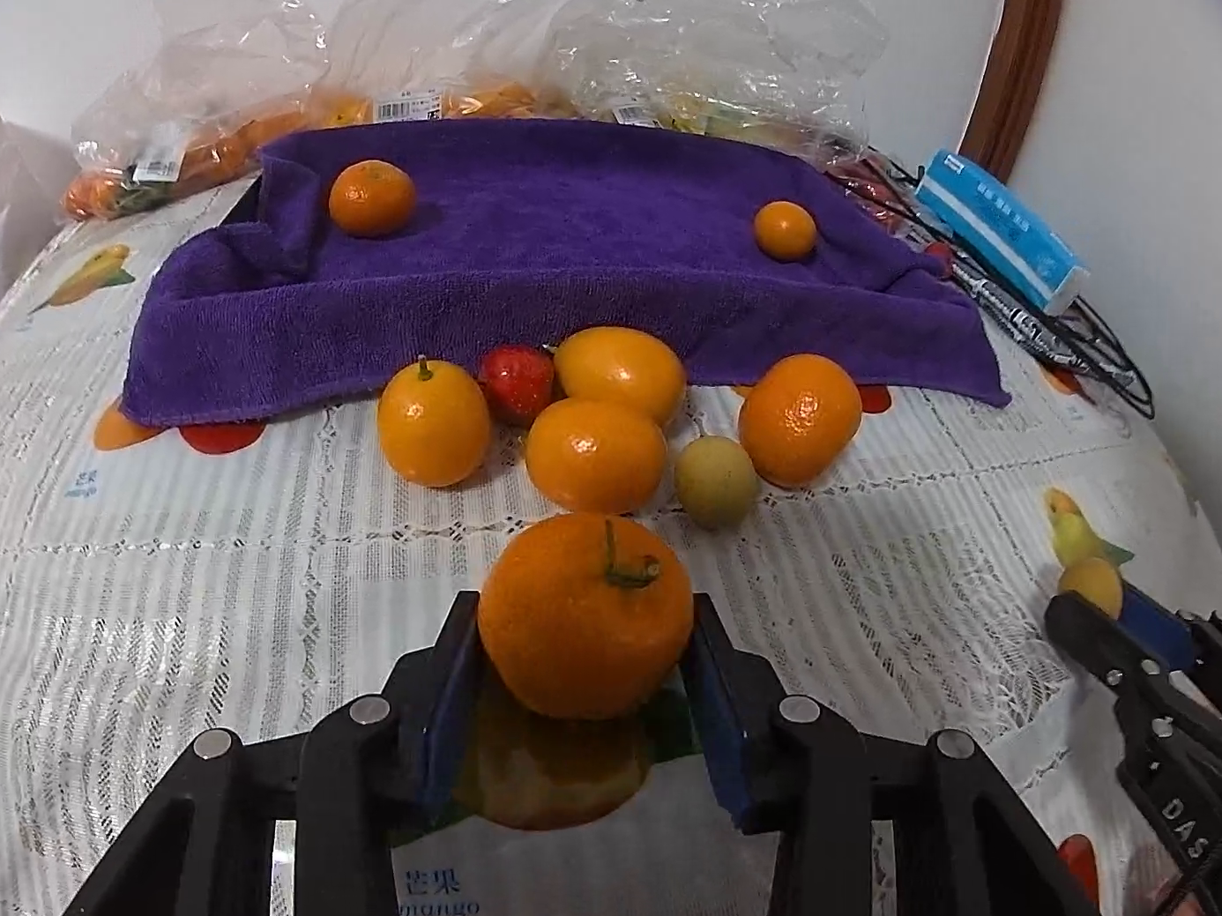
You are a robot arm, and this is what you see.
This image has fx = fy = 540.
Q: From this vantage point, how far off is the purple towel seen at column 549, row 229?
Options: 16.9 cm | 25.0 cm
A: 25.0 cm
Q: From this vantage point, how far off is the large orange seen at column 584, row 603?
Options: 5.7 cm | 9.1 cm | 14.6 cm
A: 9.1 cm
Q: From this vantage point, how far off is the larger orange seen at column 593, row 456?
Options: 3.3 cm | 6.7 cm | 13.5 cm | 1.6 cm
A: 13.5 cm
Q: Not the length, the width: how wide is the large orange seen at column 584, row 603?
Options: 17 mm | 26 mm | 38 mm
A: 38 mm
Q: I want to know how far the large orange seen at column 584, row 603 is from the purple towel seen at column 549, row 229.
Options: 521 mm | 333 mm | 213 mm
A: 213 mm
